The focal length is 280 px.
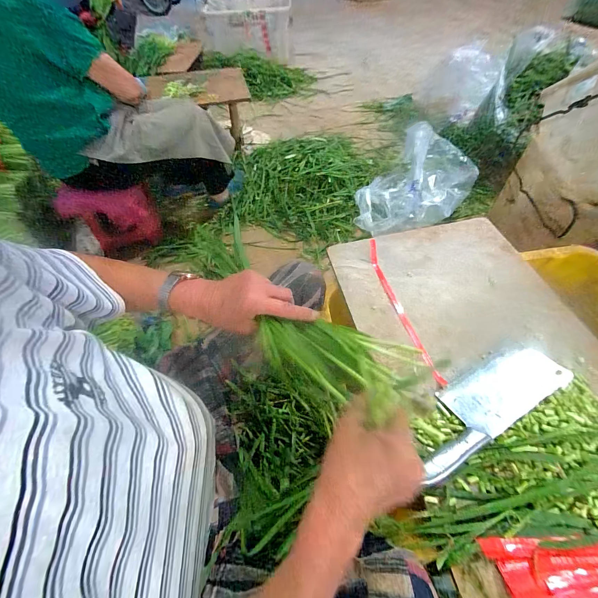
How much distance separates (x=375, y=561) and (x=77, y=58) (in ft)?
4.06

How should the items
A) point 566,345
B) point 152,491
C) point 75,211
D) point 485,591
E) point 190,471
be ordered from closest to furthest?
point 152,491, point 190,471, point 485,591, point 566,345, point 75,211

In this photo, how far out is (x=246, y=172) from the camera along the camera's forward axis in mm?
1383

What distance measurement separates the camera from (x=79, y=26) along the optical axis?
2.310ft

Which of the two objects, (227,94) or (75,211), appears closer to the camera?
(75,211)

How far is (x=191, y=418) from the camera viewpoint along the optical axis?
1.011 feet

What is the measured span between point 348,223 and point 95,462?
1.20 m

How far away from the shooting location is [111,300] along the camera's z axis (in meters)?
0.34

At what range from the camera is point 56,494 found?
0.16 metres

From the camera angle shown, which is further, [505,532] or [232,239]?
[232,239]

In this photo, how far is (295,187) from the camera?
1318 millimetres

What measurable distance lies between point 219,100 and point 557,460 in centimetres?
165.0

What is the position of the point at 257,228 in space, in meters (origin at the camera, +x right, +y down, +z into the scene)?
(-0.192, -0.327, 1.281)

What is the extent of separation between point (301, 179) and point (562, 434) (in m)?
1.23

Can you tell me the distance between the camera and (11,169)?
1.03 m

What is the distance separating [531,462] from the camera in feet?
1.26

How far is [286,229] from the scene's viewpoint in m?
1.25

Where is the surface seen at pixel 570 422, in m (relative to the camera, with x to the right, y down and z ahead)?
(0.399, 0.181, 0.407)

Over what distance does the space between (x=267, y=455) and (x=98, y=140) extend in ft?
3.32

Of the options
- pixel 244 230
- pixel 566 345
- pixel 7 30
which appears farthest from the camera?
pixel 244 230

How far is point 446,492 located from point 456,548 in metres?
0.06

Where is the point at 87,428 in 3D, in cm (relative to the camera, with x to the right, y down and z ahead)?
(-14.5, 8.9, 19.0)

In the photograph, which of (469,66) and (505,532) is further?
(469,66)
